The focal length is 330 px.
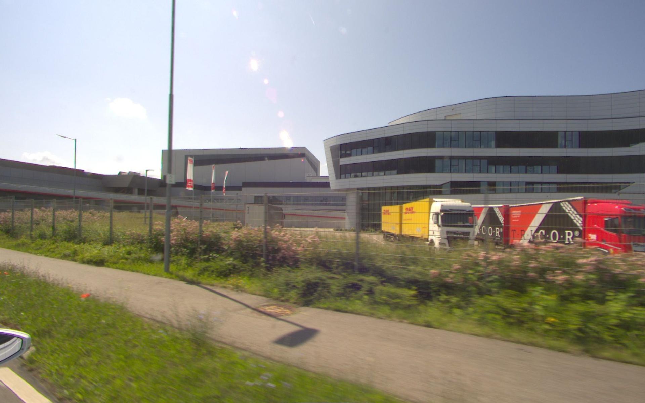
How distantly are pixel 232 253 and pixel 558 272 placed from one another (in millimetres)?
7078

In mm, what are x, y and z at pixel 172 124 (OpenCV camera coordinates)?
(-3975, -2103, 8707)

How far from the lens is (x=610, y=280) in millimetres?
4773

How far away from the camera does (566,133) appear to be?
53.8m

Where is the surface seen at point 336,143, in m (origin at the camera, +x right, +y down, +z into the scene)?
(2.73, -12.71, 67.81)

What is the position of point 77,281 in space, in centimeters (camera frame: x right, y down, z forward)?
(-529, 153, 711)

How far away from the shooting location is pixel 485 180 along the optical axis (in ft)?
178

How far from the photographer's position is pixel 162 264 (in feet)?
30.6

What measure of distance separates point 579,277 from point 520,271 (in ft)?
2.60

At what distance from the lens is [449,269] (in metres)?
6.70

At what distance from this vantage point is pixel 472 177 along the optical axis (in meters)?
54.6

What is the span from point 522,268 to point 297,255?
4566 mm

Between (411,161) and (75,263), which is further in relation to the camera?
(411,161)

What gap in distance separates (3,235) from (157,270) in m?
14.1

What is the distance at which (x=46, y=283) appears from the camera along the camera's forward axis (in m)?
5.87

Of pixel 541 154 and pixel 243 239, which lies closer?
pixel 243 239

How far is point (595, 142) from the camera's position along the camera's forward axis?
53125mm

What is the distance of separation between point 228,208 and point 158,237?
131 inches

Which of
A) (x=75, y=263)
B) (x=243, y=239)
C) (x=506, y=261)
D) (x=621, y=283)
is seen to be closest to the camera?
(x=621, y=283)

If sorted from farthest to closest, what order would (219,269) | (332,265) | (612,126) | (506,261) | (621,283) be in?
1. (612,126)
2. (219,269)
3. (332,265)
4. (506,261)
5. (621,283)

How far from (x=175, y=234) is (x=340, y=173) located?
57243mm

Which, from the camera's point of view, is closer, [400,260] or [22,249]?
[400,260]

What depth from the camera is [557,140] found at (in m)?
53.7
